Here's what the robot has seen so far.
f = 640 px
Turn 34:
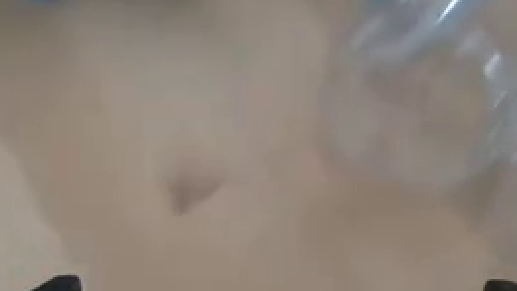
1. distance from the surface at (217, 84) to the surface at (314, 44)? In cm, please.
My estimate is 4.5 centimeters.
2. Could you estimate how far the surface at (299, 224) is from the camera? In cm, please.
I'd estimate 25.9 centimeters.
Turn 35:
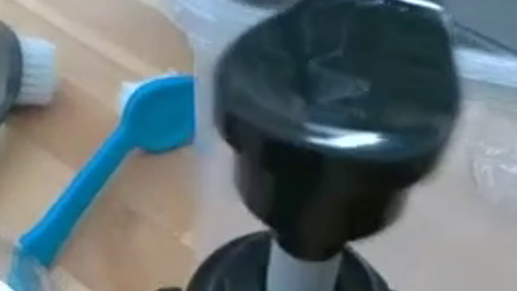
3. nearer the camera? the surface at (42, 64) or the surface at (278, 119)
The surface at (278, 119) is closer to the camera.
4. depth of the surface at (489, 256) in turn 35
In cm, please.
The surface at (489, 256) in turn 35 sits about 25.3 centimeters away.
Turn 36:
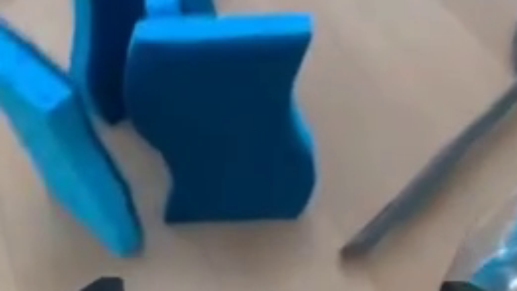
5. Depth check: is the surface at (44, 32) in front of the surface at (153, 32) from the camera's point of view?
No.
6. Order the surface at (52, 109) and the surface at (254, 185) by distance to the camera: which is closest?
The surface at (52, 109), it seems.
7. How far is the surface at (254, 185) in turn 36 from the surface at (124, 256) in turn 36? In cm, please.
I get 6.8 centimeters.
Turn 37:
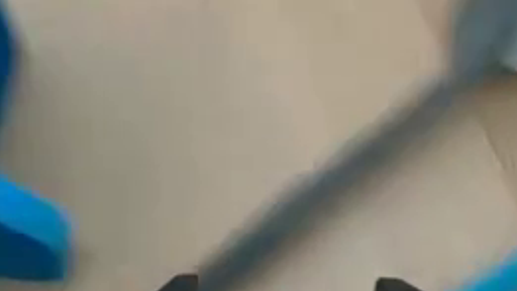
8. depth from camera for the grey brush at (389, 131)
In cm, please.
I'd estimate 22.1 centimeters.
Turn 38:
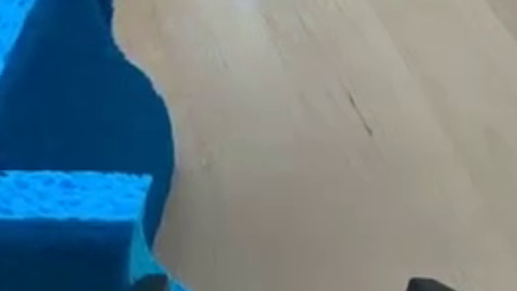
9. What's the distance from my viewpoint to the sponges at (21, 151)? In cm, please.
It's about 15.4 centimeters away.
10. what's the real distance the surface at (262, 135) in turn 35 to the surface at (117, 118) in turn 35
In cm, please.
Looks like 30.8 centimeters.
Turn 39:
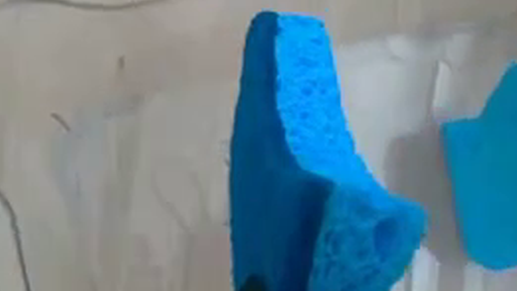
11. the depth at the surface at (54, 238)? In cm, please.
The depth is 29.1 centimeters.
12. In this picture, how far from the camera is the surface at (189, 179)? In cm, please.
About 30.0 centimeters.
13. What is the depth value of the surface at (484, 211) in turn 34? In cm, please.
Estimated at 26.2 centimeters.
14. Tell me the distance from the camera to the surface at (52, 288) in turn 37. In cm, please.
The depth is 21.0 centimeters.
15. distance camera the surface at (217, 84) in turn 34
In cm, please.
The surface at (217, 84) in turn 34 sits about 27.6 centimeters away.
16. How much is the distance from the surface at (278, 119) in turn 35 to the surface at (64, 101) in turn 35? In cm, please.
Around 32.1 centimeters, point to point.
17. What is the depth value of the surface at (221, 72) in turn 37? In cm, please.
Close to 24.1 centimeters.
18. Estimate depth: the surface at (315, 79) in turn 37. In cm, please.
The depth is 23.7 centimeters.
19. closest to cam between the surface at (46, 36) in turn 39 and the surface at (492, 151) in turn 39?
The surface at (492, 151) in turn 39 is closer.
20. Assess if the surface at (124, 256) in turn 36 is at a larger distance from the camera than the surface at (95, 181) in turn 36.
Yes.
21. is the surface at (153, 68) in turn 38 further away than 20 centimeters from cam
Yes.
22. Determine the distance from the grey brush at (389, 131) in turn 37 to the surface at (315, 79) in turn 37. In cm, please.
approx 3.4 centimeters
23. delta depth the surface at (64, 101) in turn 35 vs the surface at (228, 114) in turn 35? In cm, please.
My estimate is 29.7 centimeters.
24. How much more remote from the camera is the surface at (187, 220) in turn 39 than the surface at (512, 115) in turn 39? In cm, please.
5.8 centimeters behind.
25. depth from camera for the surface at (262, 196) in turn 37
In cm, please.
It's 21.9 centimeters away.
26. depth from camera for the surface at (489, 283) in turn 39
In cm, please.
Approximately 29.9 centimeters.
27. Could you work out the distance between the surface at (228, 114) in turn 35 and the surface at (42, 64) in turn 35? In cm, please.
That's roughly 30.2 centimeters.
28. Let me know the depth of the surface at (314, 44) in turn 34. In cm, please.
Approximately 28.1 centimeters.
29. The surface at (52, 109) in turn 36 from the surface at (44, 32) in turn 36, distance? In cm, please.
Around 19.5 centimeters.
